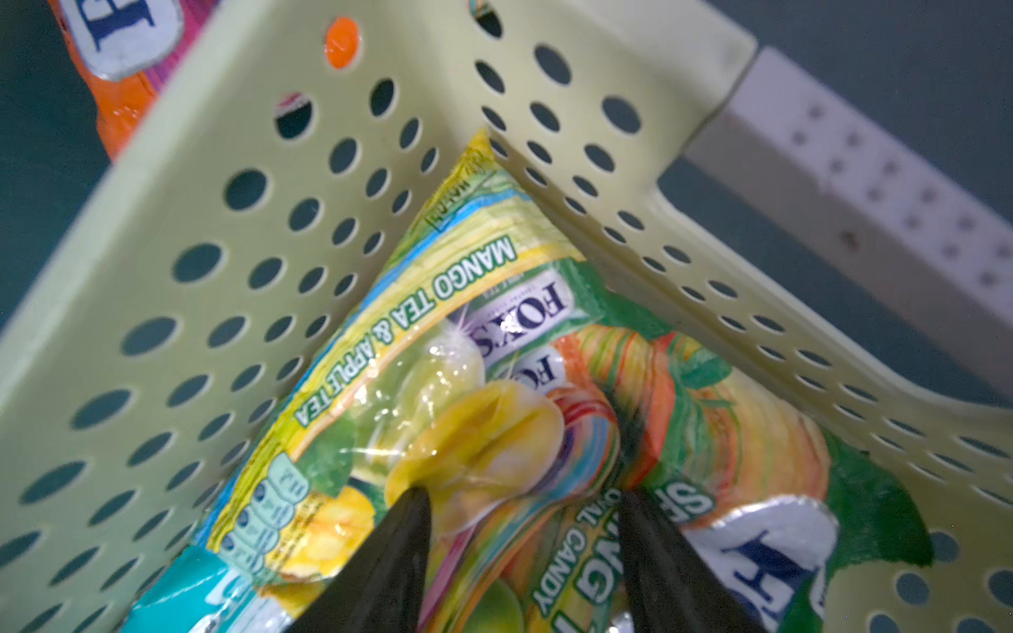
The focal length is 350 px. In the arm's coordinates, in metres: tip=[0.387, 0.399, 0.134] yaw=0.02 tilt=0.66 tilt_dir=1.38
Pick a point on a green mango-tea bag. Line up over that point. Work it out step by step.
Green mango-tea bag: pixel (438, 350)
Spot straight below the gripper: (520, 512)
Error right in the image ≈ -0.024 m
Error up in the image ≈ 0.040 m
Image right, in the arm's axes = (cos(yaw), sin(yaw)) = (cos(0.02), sin(0.02)) = (1.000, 0.020)
Image up, in the arm's axes = (-sin(yaw), cos(yaw)) = (-0.020, 1.000)
Move = error right × image right + error up × image up = -0.024 × (1.000, 0.020) + 0.040 × (-0.020, 1.000) = (-0.025, 0.040) m
Target = tip + move = (0.387, 0.399) + (-0.025, 0.040) = (0.362, 0.439) m
Length of the move = √((-0.025)² + 0.040²) = 0.047 m
Lined up before moving (within 0.02 m)? 0.047 ≥ 0.02, so no
